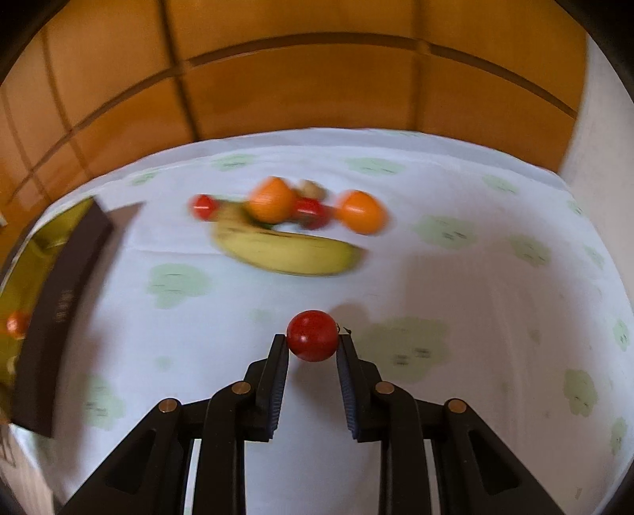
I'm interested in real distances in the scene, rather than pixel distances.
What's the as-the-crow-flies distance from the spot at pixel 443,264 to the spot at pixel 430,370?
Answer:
86 millimetres.
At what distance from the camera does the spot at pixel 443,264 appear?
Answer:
172 millimetres.
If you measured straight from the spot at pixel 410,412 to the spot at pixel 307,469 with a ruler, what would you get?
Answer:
79 millimetres.
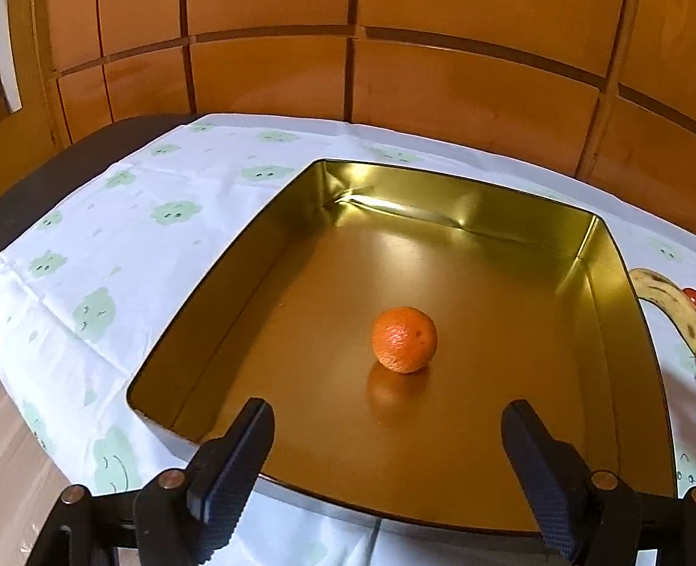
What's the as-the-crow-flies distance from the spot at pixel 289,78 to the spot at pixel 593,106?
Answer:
488 millimetres.
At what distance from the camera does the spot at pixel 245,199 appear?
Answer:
387 millimetres.
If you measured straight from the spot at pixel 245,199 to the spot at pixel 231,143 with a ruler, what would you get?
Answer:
187 millimetres.
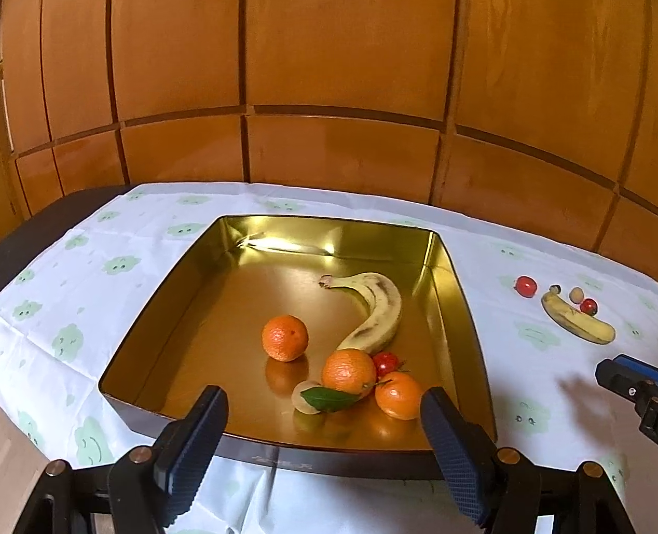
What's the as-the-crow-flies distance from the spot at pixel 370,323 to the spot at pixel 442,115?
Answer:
414 millimetres.
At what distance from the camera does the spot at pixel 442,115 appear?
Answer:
485 millimetres.
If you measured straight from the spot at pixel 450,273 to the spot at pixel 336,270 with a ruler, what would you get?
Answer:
135 millimetres.
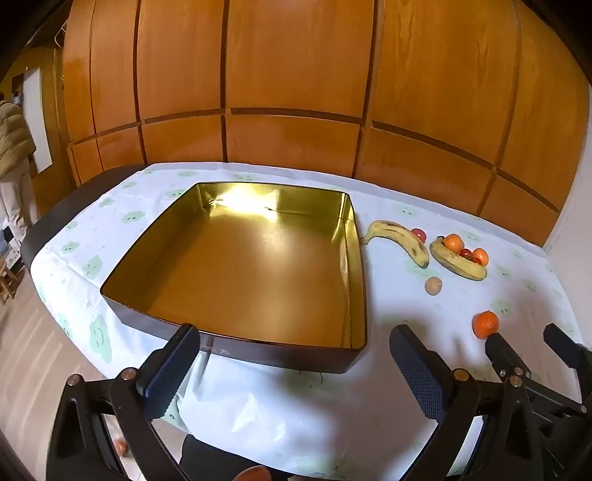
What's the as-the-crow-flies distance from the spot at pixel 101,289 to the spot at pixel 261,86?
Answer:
555 millimetres.
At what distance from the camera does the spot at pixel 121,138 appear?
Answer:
624 millimetres.
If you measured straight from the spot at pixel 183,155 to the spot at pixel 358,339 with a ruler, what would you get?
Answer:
744 millimetres.
